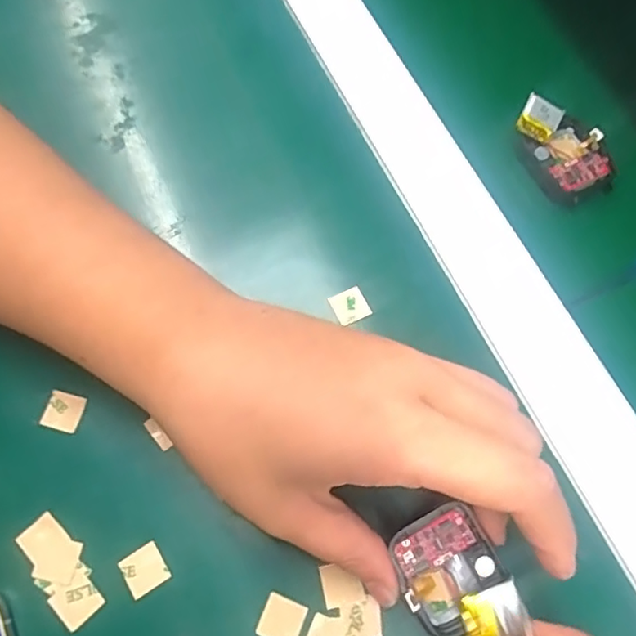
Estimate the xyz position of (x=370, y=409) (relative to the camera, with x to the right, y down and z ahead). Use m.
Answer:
(0.016, 0.027, 0.172)

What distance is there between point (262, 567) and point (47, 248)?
14.3cm

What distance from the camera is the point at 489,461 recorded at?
168 mm

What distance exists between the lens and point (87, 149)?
29.0 centimetres

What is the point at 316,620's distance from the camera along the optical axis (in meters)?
0.214

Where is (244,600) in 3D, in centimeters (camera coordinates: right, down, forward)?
(-2.8, 10.7, 21.8)

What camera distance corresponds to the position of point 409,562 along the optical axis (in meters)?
0.214

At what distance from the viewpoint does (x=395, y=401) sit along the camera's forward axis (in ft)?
0.564

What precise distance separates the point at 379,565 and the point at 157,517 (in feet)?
0.291

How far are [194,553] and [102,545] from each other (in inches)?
1.41

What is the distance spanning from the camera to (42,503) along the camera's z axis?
0.229 meters

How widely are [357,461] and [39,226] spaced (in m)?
0.140

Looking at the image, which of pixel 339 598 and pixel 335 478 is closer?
pixel 335 478

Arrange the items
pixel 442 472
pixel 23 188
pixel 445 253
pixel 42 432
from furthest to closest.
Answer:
pixel 445 253 > pixel 42 432 > pixel 23 188 > pixel 442 472

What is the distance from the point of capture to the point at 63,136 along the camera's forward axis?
0.293 m

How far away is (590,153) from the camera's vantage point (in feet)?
0.957

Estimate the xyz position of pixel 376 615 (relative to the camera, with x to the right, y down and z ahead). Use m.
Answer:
(0.022, 0.111, 0.216)

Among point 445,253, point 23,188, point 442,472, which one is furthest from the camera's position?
point 445,253

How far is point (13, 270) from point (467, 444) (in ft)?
0.544

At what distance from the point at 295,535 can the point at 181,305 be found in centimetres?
8.8

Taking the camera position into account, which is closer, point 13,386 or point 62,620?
point 62,620

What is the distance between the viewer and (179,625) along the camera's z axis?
0.214 m
